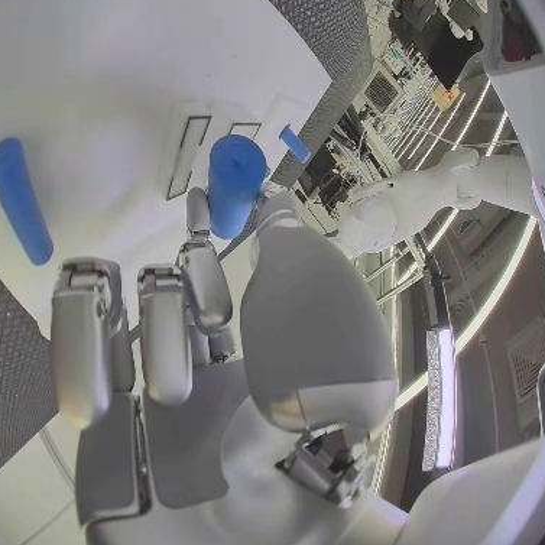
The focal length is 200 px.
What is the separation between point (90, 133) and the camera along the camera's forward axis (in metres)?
0.050

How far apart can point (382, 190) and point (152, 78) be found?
1.300 ft

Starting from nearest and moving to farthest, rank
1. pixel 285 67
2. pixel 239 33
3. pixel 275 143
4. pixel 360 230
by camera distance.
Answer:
1. pixel 239 33
2. pixel 285 67
3. pixel 275 143
4. pixel 360 230

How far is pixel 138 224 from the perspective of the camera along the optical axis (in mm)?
126

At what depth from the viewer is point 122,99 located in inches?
2.07

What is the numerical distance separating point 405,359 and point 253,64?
3.128 meters

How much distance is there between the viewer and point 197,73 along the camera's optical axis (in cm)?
7.5

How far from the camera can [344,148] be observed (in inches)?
28.64

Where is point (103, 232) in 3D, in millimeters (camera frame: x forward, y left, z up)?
(95, 111, 19)

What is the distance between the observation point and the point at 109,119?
0.175 ft

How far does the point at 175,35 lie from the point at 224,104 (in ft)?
0.205

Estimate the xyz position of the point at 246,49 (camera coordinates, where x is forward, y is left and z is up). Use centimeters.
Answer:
(8.8, 1.2, 11.0)

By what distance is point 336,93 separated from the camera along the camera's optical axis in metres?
0.305

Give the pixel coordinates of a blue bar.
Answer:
[18,198]

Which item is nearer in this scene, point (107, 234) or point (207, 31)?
point (207, 31)

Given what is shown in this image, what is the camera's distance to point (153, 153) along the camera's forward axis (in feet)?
0.299

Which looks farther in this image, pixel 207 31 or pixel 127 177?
pixel 127 177

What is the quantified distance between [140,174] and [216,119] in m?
0.054
